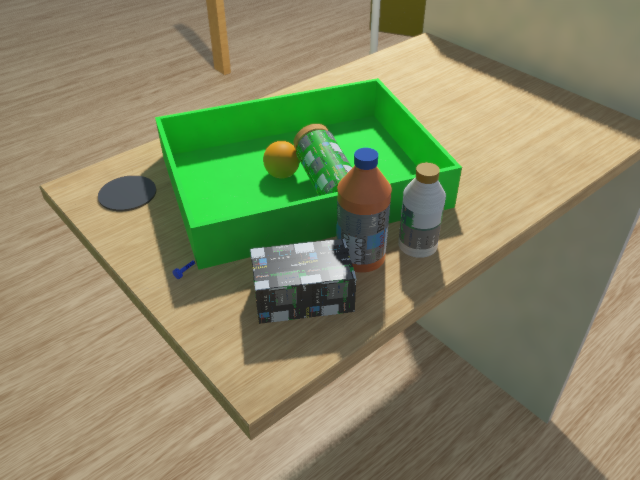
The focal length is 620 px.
the jar at (321, 158) compared to the bottle at (364, 211), nearer:
The bottle
measured depth of the box at (303, 280):
0.750 meters
the point at (342, 144) vs the point at (221, 60) closest:
The point at (342, 144)
the point at (386, 100) camera depth:
1.090 meters
